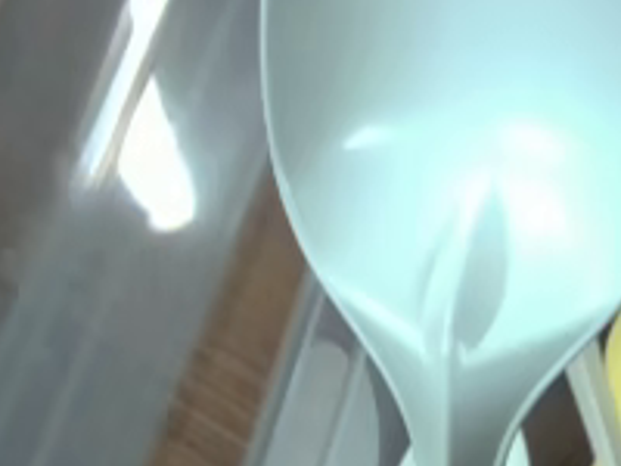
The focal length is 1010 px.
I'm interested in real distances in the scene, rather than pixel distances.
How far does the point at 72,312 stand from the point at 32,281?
1.7 centimetres

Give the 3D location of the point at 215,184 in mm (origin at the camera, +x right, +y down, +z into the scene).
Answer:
(-27, -14, 307)

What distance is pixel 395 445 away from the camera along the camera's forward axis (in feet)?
0.914

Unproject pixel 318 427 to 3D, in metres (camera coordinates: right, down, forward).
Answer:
(0.003, 0.054, 0.287)

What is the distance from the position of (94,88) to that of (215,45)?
4.1cm

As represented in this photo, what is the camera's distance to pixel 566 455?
264 millimetres

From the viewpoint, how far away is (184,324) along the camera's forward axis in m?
0.303

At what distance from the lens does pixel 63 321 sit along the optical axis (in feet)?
1.035

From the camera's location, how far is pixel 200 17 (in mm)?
317

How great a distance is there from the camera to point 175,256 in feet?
1.008

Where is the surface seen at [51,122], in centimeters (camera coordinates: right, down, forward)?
(-7.9, -3.4, 32.7)

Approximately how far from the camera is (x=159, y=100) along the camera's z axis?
31.7cm

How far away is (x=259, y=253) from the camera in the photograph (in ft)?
0.984

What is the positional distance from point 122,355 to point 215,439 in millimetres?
38

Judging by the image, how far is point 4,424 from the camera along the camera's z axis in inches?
12.45
